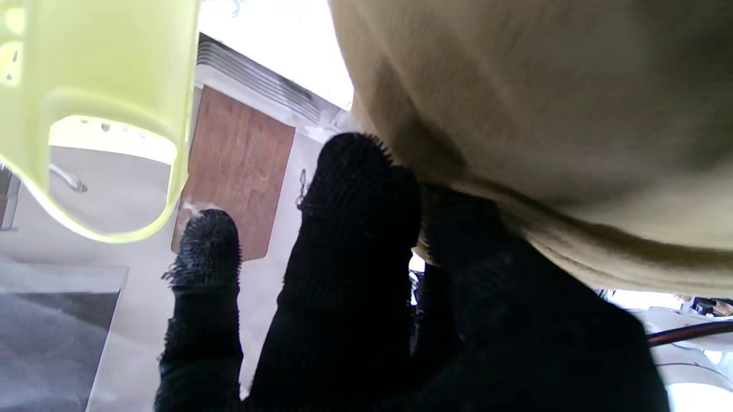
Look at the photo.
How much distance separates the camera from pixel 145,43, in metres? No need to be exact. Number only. 0.16
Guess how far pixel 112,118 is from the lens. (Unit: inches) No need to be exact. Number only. 6
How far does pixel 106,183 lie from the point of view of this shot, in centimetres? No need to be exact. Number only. 37
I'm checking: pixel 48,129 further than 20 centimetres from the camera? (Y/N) N.
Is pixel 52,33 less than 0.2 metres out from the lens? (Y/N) Y.
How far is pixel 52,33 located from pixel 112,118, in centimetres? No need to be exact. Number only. 4
